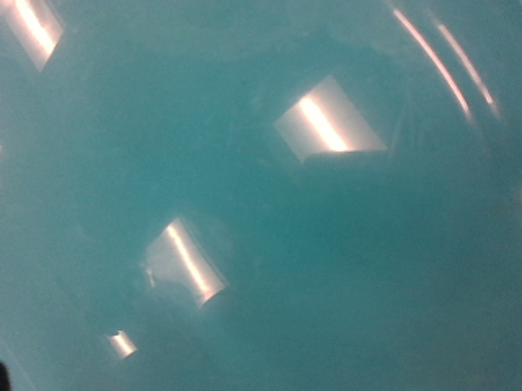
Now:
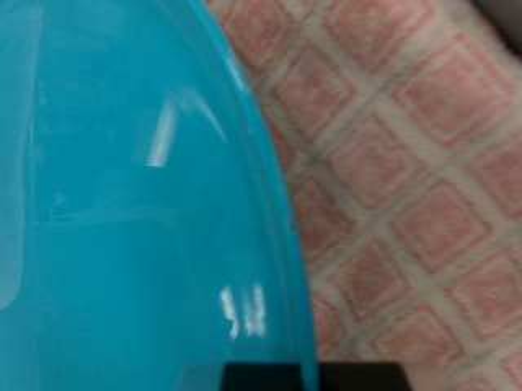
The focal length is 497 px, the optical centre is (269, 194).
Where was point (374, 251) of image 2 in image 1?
out of view
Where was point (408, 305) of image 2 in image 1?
out of view
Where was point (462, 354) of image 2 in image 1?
out of view
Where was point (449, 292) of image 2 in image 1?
out of view
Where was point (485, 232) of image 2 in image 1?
out of view
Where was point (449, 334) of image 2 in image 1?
out of view
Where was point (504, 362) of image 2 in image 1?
out of view
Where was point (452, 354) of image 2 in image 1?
out of view
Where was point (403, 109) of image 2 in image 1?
out of view
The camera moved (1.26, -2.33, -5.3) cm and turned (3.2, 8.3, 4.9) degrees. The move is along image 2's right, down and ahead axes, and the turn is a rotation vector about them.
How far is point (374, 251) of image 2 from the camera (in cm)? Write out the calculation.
Same point in image 1: out of view, so can't triangulate
Depth ~ 12.4 cm
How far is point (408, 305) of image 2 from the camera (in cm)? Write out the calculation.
Same point in image 1: out of view, so can't triangulate
Depth ~ 12.3 cm
